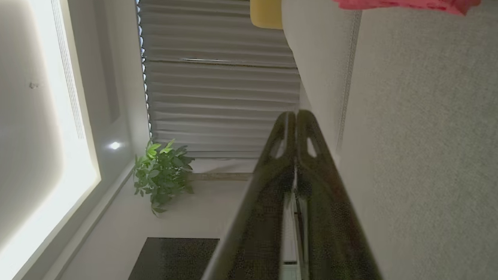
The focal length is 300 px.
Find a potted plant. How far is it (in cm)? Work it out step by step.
Pixel: (161, 169)
Endpoints: (164, 146), (164, 211)
Size in the image = 211 - 146 = 65 px
Real size ≈ 73.3 cm
Depth = focal length * real size / size in the image = 300 * 73.3 / 65 = 338.3 cm
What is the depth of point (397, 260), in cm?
24.2
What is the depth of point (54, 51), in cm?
271.7
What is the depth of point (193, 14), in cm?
358.6
